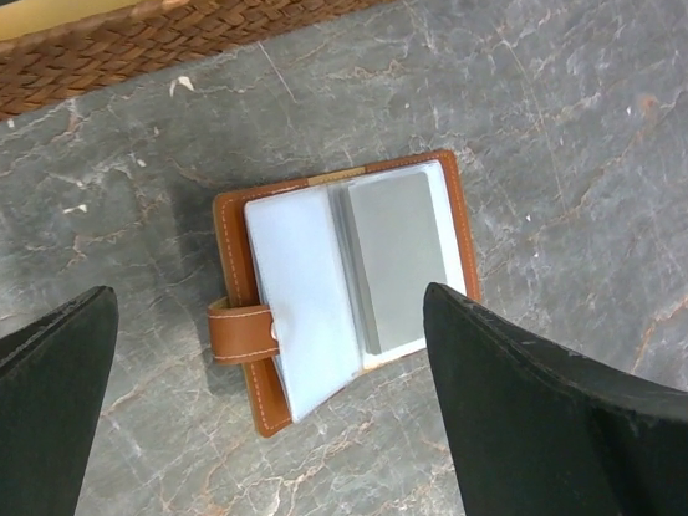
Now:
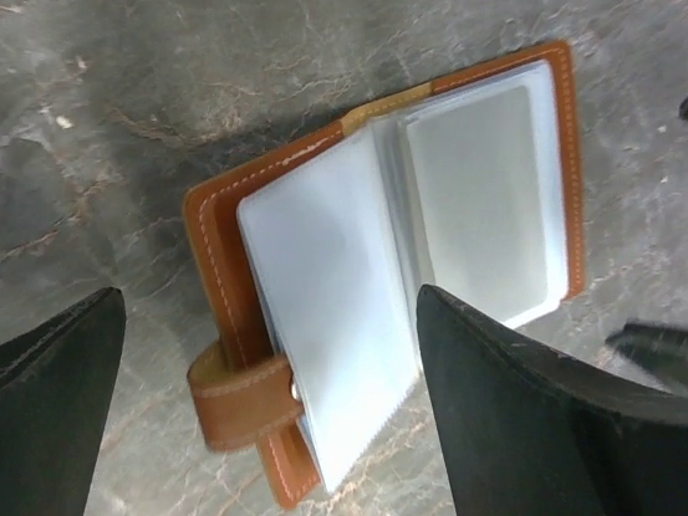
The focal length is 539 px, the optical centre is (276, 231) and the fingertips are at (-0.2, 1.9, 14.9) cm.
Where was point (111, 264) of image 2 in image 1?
[156, 256]
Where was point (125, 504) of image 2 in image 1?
[140, 449]
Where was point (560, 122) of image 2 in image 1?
[452, 200]
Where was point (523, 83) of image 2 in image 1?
[423, 171]
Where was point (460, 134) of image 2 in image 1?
[384, 197]
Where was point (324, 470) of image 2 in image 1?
[292, 401]
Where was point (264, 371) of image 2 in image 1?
[254, 311]
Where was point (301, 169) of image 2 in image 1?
[284, 196]
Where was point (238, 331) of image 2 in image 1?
[239, 288]
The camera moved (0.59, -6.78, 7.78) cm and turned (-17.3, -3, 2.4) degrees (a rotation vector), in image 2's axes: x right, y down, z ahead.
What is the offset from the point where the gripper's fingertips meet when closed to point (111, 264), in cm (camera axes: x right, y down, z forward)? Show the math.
In image 1: (156, 256)
Lens distortion: small
Without the rotation = (156, 256) rotated by (17.3, 3, -2.4) degrees = (180, 95)
Shift in y = 95 - 264 = -169 px
Pixels from centre = 95 - 231 = -136 px
Depth = (focal length * move down - pixels from centre * move ahead) / shift = (539 * (-6.78) - (-136) * 7.78) / (-169) = (-3654.42 - (-1058.08)) / (-169) = -2596.34 / (-169) = 15.4 cm
Right of the camera = (x - centre x) * depth / focal length = (111 - 276) * 15.4 / 539 = -4.7 cm
Down from the camera = (y - centre y) * depth / focal length = (264 - 231) * 15.4 / 539 = 0.9 cm
From the fingertips = (right, down, depth) - fingertips = (-4.7, 0.9, 15.4) - (-0.2, 1.9, 14.9) = (-4.5, -1.0, 0.5) cm
Between the fingers? maybe
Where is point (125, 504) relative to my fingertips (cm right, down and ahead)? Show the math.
In image 1: (140, 449)
Lens distortion: small
Without the rotation = (140, 449) rotated by (17.3, 3, -2.4) degrees = (184, 279)
Shift in y = 279 - 504 = -225 px
Pixels from centre = 279 - 231 = 48 px
Depth = (focal length * move down - pixels from centre * move ahead) / shift = (539 * (-6.78) - 48 * 7.78) / (-225) = (-3654.42 - 373.44) / (-225) = -4027.86 / (-225) = 17.9 cm
Right of the camera = (x - centre x) * depth / focal length = (125 - 276) * 17.9 / 539 = -5.0 cm
Down from the camera = (y - centre y) * depth / focal length = (504 - 231) * 17.9 / 539 = 9.1 cm
From the fingertips = (right, down, depth) - fingertips = (-5.0, 9.1, 17.9) - (-0.2, 1.9, 14.9) = (-4.8, 7.2, 3.0) cm
Between the fingers? no
